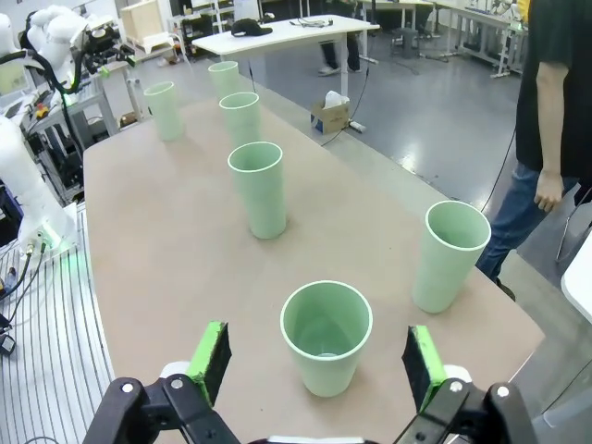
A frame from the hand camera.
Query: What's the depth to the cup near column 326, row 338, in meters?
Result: I'd say 0.383 m.
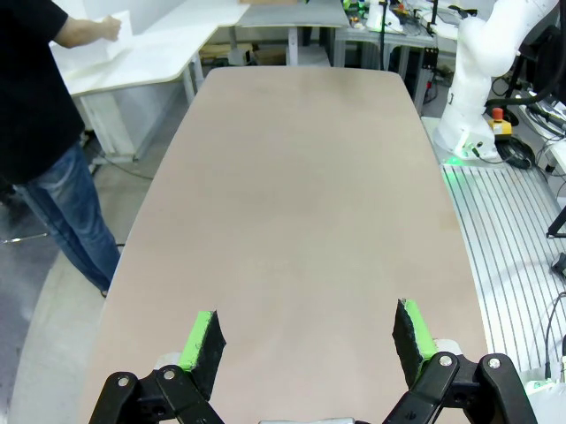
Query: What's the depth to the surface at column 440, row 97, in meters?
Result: I'd say 2.402 m.
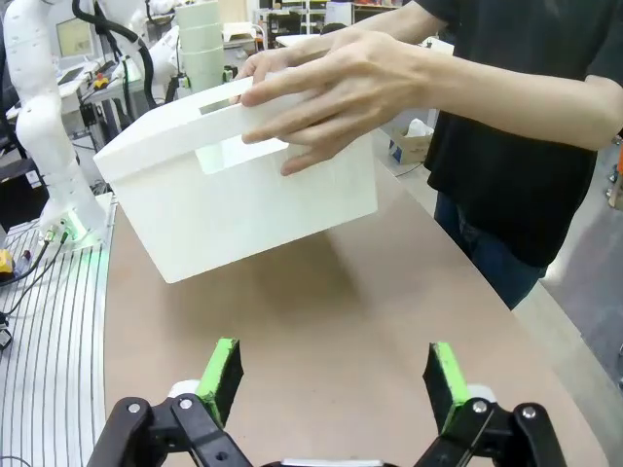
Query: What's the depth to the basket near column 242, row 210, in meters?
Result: I'd say 0.359 m.
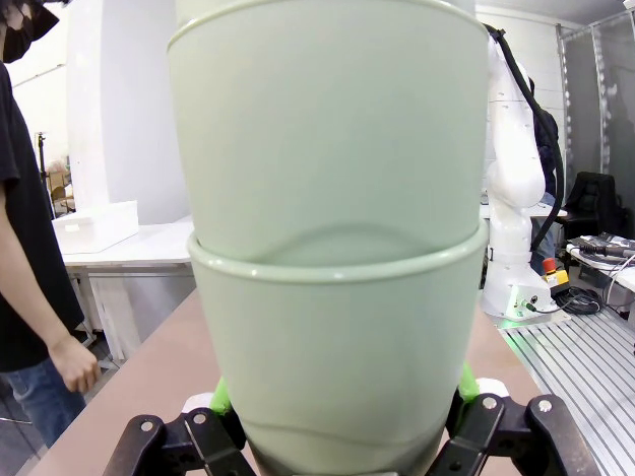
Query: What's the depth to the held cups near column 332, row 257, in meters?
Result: I'd say 0.068 m.
